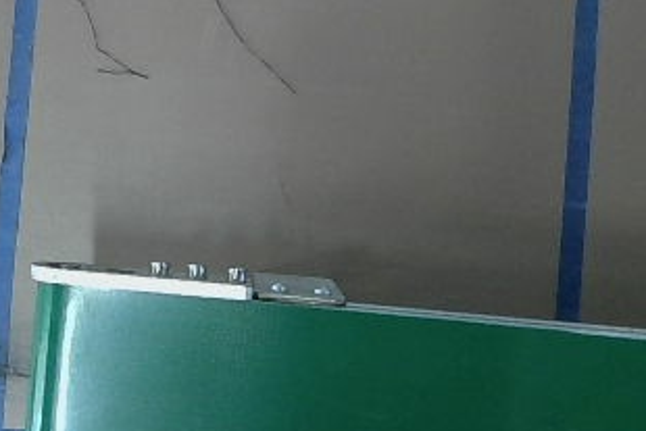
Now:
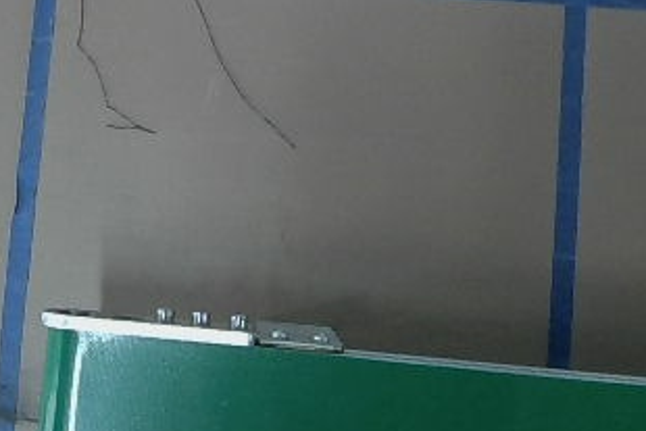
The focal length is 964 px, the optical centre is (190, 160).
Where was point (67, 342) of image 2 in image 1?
[58, 297]
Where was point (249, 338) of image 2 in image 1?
[247, 292]
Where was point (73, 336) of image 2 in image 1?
[65, 291]
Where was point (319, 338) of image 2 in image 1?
[321, 291]
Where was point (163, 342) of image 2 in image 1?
[158, 297]
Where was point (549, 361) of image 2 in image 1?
[557, 313]
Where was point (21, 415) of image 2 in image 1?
[12, 370]
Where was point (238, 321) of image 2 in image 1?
[236, 274]
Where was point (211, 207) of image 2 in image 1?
[207, 155]
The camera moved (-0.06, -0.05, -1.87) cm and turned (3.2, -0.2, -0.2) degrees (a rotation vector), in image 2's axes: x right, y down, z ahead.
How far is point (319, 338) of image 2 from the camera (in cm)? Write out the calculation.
Match in image 1: (321, 291)
Lens distortion: small
Corrected for the turn = (321, 291) rotated by (-3.2, 0.2, 0.2) degrees = (325, 347)
Shift in y = 347 - 338 = 9 px, too small to triangulate
Depth by eye ~ 37.0 cm
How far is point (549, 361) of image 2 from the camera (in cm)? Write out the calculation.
Match in image 1: (557, 313)
Lens distortion: small
Corrected for the turn = (557, 313) rotated by (-3.2, 0.2, 0.2) degrees = (564, 370)
Shift in x = 564 - 549 = 15 px
Pixels from centre = 564 - 190 = 374 px
Depth = (focal length * move right - pixels from centre * move ahead) / shift = (964 * (-0.06) - 374 * (-1.87)) / 15 = (-57.84 - (-699.38)) / 15 = 641.54 / 15 = 42.8 cm
